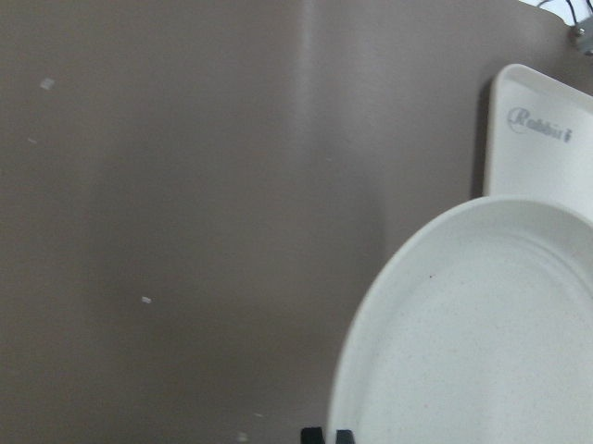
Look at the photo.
- straight-line distance the surface at (258,97) to the surface at (164,268): 5.4 inches
- the surface at (258,97) depth value: 12.1 inches
- d_depth(the surface at (164,268), the surface at (537,238)): 2.2 inches
- measured depth of the surface at (57,252): 9.6 inches
- estimated depth of the surface at (156,428): 9.9 inches
